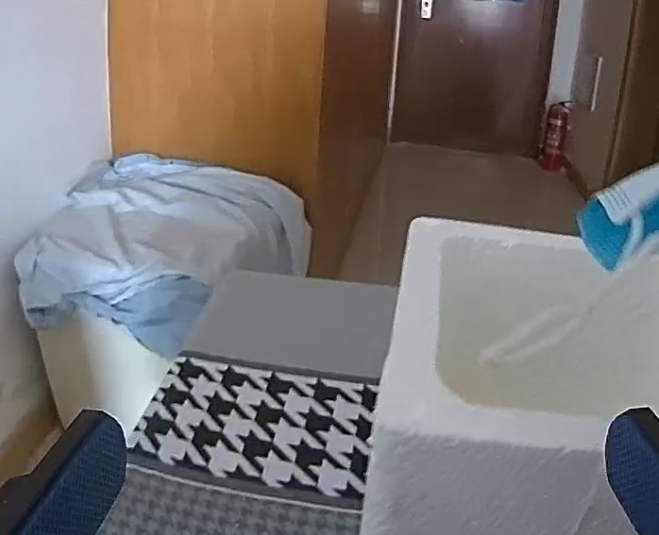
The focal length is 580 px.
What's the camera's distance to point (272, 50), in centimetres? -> About 132.9 centimetres.
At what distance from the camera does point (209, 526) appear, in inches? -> About 12.3 inches.
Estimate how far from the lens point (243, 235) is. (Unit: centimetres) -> About 122.7 centimetres.
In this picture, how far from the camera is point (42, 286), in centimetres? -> About 109.8 centimetres.
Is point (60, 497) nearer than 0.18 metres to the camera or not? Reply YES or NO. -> YES.
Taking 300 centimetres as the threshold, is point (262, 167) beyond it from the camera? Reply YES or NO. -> NO.
